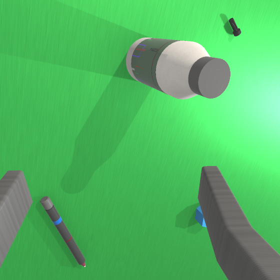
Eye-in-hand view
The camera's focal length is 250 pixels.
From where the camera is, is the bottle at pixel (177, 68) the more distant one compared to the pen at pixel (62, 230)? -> no
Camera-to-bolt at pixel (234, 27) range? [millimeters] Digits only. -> 315
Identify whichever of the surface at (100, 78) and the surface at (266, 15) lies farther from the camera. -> surface at (266, 15)
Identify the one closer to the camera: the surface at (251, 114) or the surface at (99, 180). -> surface at (99, 180)
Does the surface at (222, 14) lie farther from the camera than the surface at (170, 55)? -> yes
